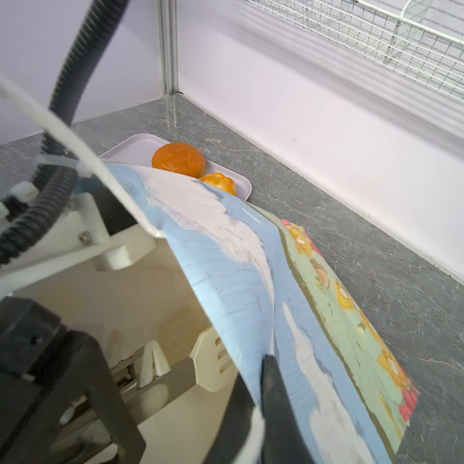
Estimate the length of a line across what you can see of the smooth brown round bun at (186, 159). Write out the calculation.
True size ≈ 8.9 cm
Opposite edges: (155, 152), (205, 164)
Apparent size = √((205 − 155)² + (164 − 152)²) = 51 px
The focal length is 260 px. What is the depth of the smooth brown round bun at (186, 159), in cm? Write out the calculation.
Depth = focal length × true size ÷ apparent size = 260 × 8.9 ÷ 51 = 45.4 cm
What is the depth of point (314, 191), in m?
0.55
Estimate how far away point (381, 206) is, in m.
0.53
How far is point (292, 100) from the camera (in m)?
0.55
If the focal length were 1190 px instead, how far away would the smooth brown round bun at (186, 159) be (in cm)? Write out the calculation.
Depth = focal length × true size ÷ apparent size = 1190 × 8.9 ÷ 51 = 207.7 cm
